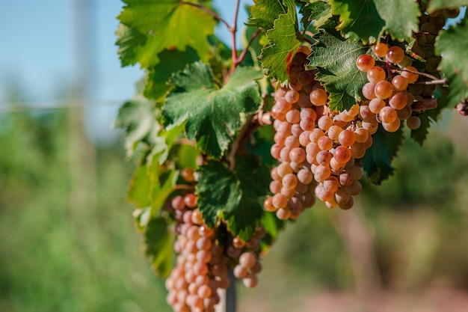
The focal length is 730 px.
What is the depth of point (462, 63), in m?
0.503
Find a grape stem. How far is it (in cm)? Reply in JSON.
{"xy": [242, 139], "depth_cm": 73.3}
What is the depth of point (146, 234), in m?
0.820
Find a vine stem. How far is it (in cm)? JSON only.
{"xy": [423, 75], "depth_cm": 55.6}
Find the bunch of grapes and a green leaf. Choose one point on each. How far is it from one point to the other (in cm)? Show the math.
Bunch of grapes: at (337, 133), depth: about 57.8 cm
Green leaf: at (211, 105), depth: about 65.3 cm
Difference in the image plane: about 10.5 cm
Depth difference = 65.3 - 57.8 = 7.5 cm
Total distance = sqrt(difference in the image plane^2 + depth difference^2) = sqrt(10.5^2 + 7.5^2) = 12.9 cm
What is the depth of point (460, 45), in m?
0.503
